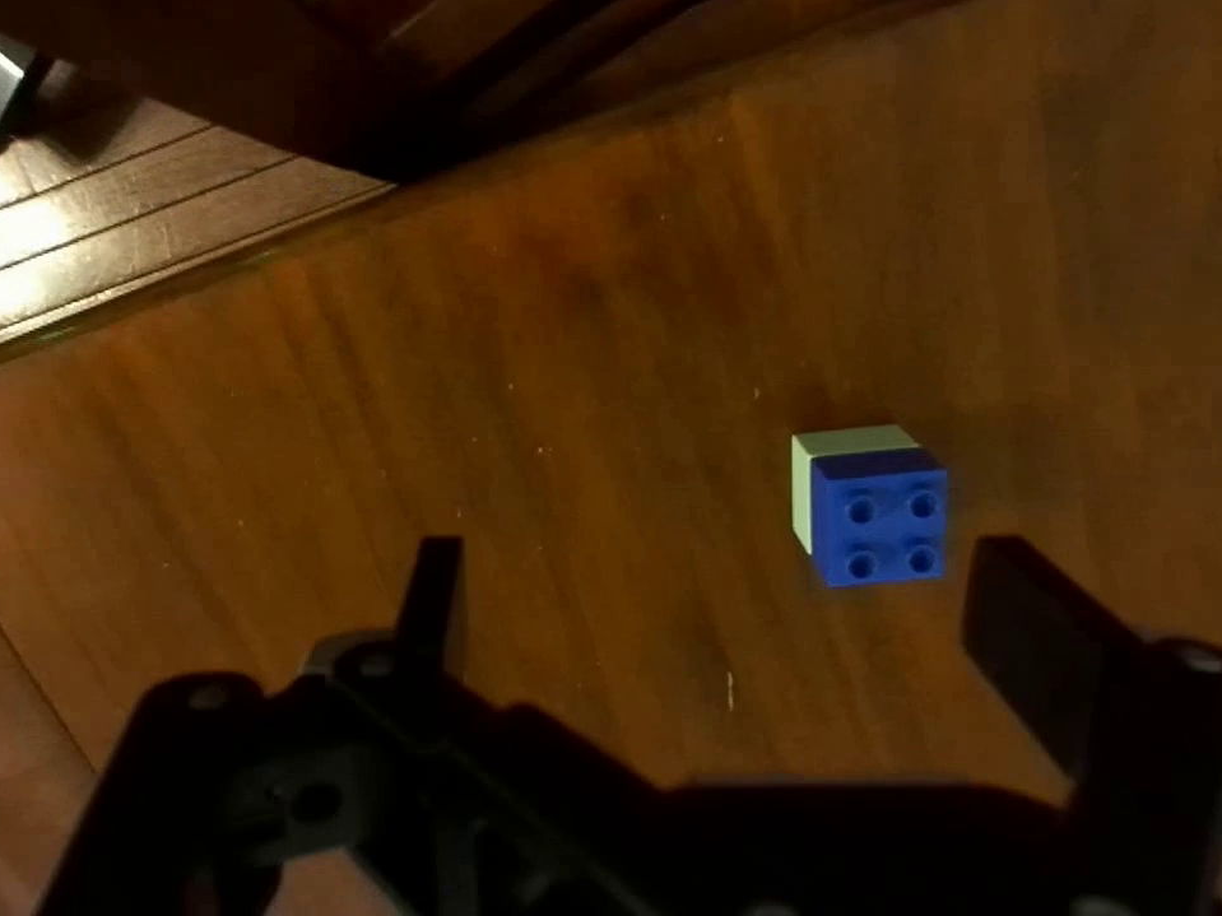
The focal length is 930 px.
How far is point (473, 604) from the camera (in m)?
0.31
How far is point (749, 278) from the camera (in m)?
0.27
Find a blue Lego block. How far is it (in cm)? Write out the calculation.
Pixel: (876, 487)
Opposite edges: (873, 451), (885, 582)
Size in pixels = √((885 − 873)² + (582 − 451)²) = 132 px
Physical size ≈ 3.6 cm
Distance = focal length × physical size / size in pixels = 930 × 3.6 / 132 = 25.4 cm
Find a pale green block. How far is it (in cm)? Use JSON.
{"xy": [813, 446], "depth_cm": 27.8}
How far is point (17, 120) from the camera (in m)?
0.98
